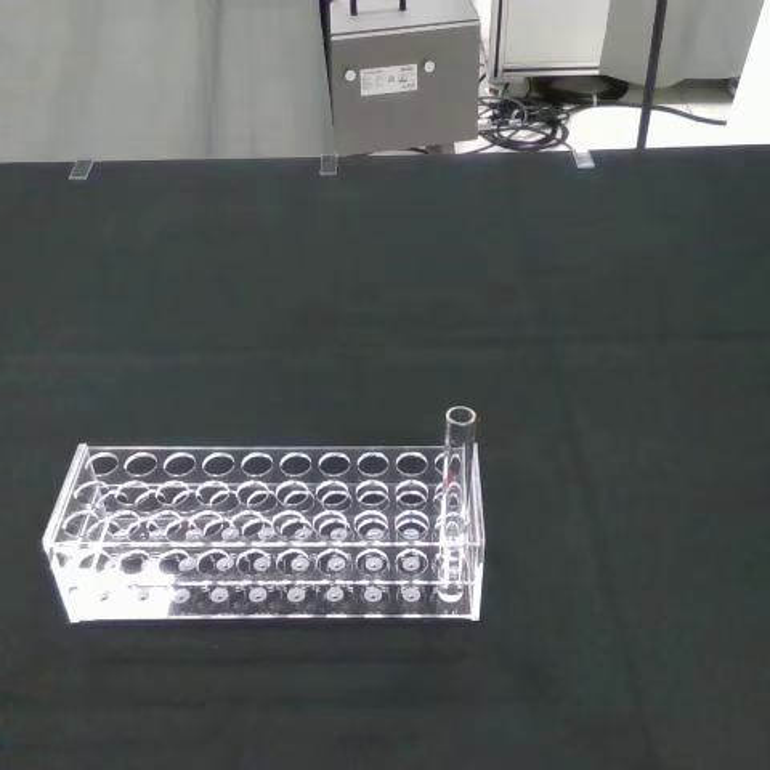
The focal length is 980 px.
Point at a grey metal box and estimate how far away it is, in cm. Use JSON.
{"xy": [405, 71], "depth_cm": 182.9}
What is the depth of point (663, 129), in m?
2.437
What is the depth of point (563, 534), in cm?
64.8
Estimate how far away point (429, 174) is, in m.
1.022
